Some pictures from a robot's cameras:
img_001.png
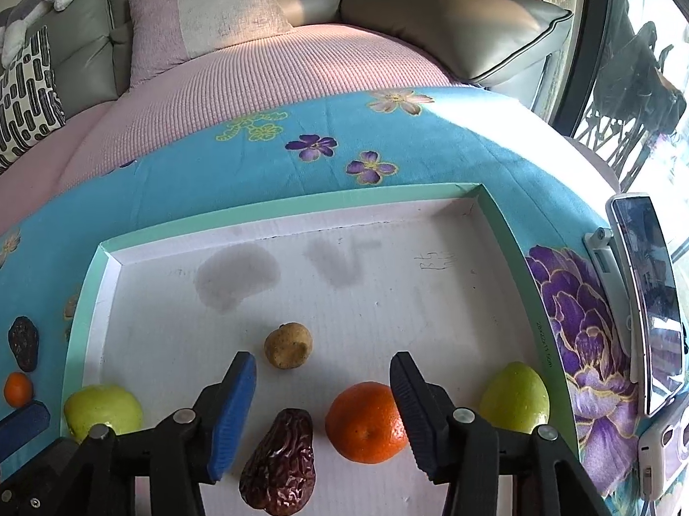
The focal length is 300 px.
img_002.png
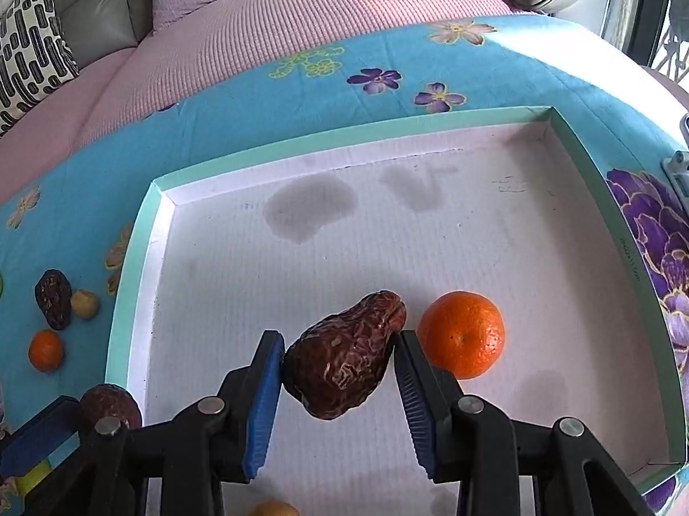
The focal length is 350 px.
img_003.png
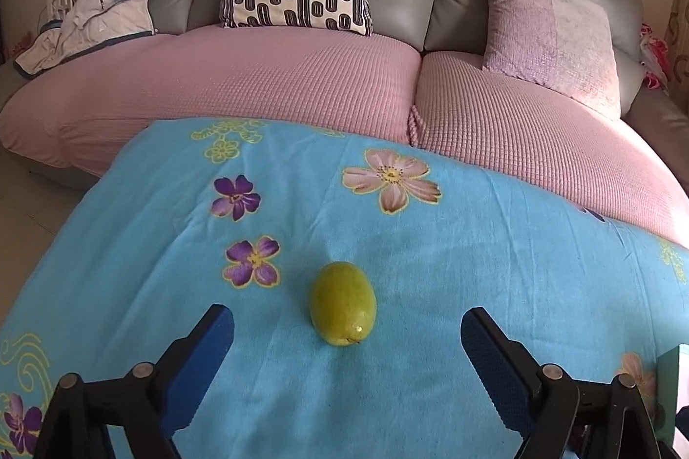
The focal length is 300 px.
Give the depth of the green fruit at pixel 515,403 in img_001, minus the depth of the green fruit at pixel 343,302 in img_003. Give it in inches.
-2.1 in.

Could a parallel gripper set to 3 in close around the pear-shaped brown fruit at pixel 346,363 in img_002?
Yes.

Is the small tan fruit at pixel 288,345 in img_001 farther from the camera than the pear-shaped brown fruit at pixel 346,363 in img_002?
Yes.

